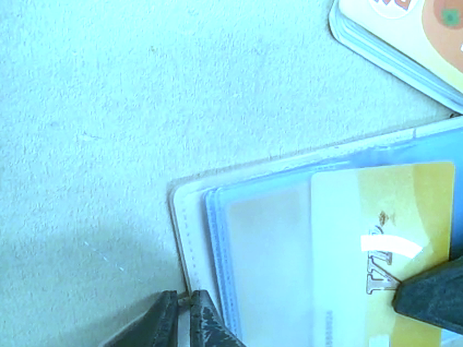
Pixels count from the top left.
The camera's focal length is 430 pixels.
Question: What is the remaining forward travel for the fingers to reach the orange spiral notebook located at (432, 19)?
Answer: 7.4 cm along the approach axis.

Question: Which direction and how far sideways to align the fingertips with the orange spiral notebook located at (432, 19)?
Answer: It comes to 8.9 cm to the right.

